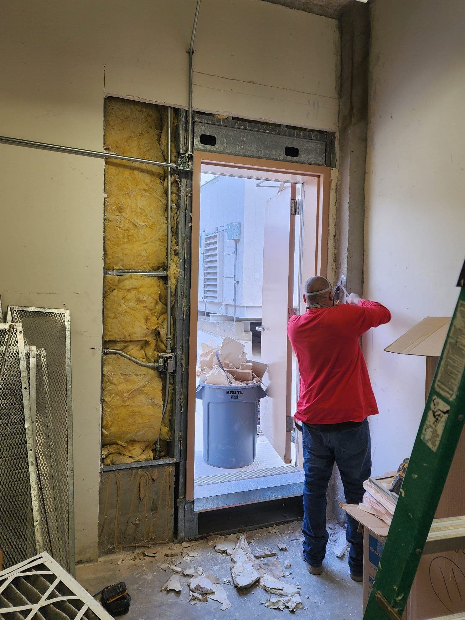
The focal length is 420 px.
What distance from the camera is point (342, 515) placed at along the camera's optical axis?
9.19 ft

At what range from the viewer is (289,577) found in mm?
2304

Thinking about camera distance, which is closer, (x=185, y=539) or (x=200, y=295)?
(x=185, y=539)

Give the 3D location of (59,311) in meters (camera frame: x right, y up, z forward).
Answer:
(-0.91, 0.00, 2.19)

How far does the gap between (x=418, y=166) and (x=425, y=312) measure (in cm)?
80

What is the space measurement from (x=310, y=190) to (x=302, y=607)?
97.2 inches

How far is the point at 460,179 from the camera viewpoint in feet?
6.60

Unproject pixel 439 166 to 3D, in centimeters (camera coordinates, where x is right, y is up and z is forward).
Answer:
(106, 73, 213)

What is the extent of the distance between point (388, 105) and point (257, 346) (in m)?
5.08

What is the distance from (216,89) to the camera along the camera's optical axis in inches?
98.4

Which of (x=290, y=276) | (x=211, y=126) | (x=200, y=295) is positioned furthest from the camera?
(x=200, y=295)

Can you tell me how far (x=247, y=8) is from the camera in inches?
101

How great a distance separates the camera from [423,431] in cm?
76

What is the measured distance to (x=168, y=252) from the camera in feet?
8.22

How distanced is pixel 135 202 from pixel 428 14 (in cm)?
187

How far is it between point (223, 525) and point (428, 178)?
2379 millimetres

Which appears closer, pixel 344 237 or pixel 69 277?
pixel 69 277

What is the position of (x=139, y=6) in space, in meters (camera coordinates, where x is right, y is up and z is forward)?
(-0.52, 1.69, 2.31)

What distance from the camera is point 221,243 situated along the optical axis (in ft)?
21.6

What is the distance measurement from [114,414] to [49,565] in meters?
1.23

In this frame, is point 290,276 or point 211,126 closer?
point 211,126

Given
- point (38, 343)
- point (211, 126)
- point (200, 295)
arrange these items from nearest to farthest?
1. point (38, 343)
2. point (211, 126)
3. point (200, 295)

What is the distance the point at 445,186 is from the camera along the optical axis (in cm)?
210
